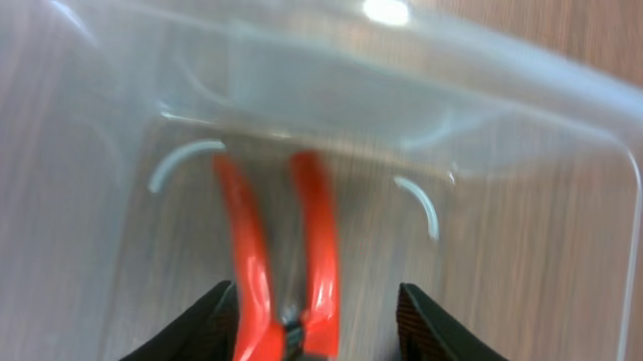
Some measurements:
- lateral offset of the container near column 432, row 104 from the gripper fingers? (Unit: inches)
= 2.5 right
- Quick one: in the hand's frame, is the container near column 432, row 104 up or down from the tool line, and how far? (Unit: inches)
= 1.3 up
